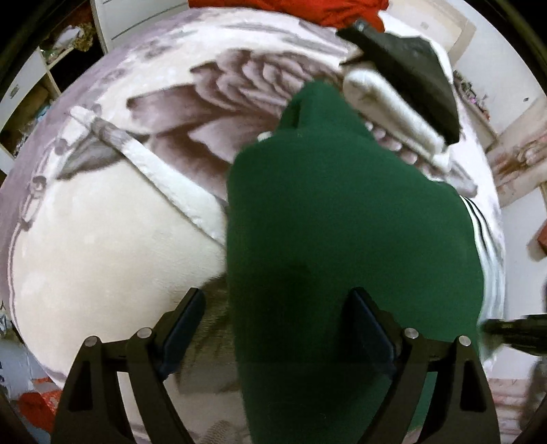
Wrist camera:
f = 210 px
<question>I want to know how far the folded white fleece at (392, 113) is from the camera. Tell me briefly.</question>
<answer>Close to 257mm.</answer>
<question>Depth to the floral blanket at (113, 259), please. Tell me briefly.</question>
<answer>164mm from the camera.</answer>
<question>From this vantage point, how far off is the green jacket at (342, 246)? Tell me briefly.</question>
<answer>Depth: 124mm.</answer>
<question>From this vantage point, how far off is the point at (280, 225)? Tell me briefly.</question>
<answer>Looks like 129mm.</answer>
